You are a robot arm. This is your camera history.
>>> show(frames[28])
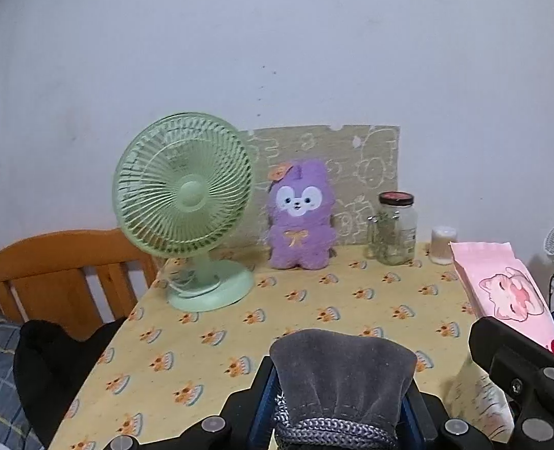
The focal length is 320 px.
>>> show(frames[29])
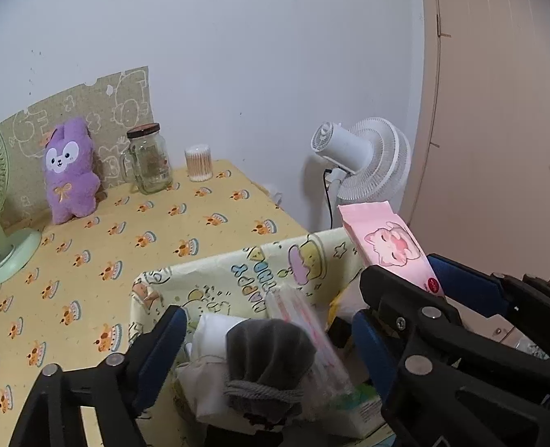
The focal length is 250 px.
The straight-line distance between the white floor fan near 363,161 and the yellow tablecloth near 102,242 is 0.643 m.
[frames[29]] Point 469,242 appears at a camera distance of 0.849 m.
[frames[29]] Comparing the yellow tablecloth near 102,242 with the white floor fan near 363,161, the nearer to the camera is the yellow tablecloth.
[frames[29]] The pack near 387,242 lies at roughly 0.121 m from the camera.
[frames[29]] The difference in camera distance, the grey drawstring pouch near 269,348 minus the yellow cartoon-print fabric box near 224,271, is -0.056 m.
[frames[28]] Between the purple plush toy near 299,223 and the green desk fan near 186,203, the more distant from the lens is the purple plush toy.
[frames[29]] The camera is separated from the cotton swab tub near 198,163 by 0.510 m.
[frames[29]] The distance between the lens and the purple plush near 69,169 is 0.376 m.
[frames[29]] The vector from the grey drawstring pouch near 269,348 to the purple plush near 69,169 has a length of 0.521 m.
